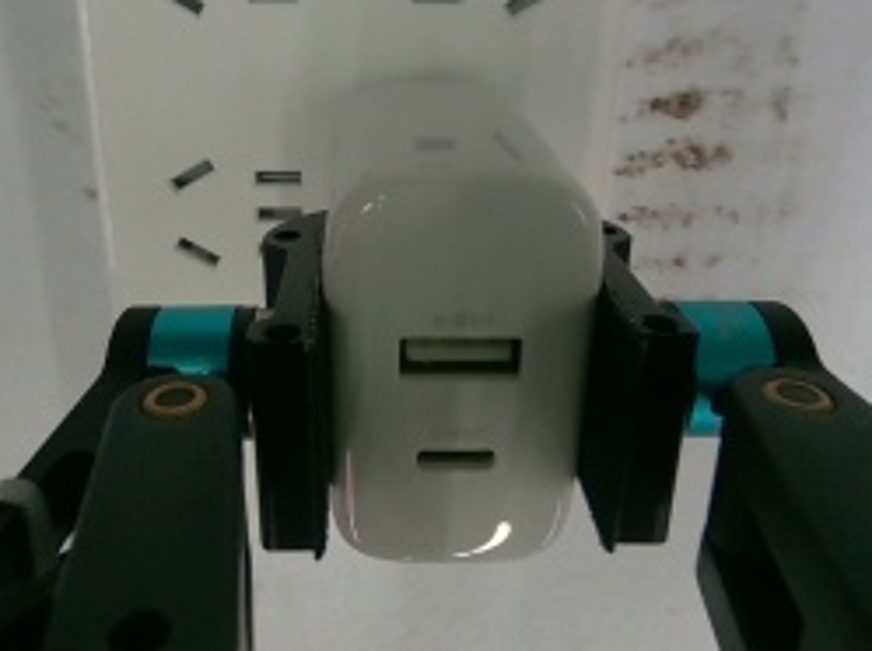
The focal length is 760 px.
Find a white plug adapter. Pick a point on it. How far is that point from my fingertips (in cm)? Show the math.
Where the fingertips would meet: at (420, 274), depth ~ 11.2 cm
White plug adapter: at (460, 229), depth ~ 7.9 cm
Forward = object depth - fingertip depth = 7.9 - 11.2 = -3.3 cm
Right of the fingertips ~ 0.2 cm
Down from the fingertips ~ -0.7 cm
Straight-line distance = sqrt(forward**2 + right**2 + down**2) = sqrt((-3.3)**2 + 0.2**2 + (-0.7)**2) = 3.4 cm
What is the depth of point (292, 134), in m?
0.122
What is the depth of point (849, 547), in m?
0.053
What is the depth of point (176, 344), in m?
0.085
